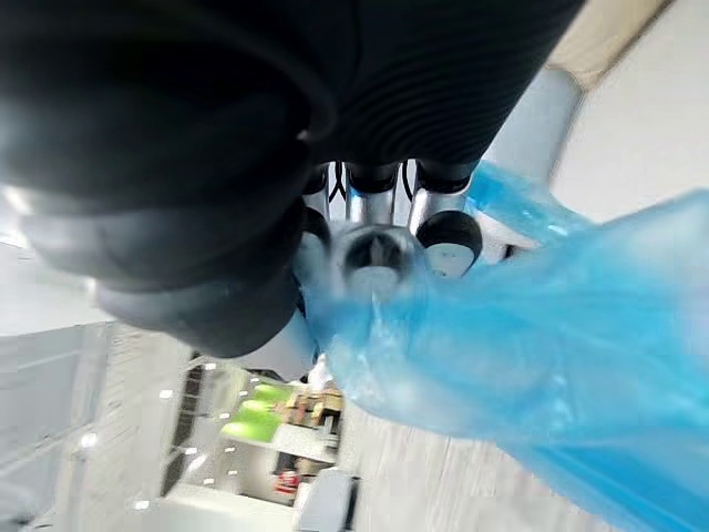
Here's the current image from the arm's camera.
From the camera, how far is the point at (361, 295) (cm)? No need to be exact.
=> 10 centimeters
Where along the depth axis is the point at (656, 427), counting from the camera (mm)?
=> 109 millimeters
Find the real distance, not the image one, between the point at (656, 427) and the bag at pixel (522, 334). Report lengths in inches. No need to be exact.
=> 2 inches
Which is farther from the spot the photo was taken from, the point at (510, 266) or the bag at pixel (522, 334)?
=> the point at (510, 266)
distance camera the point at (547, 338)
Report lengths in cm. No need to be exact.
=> 11 centimeters
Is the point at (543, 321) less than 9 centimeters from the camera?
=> no
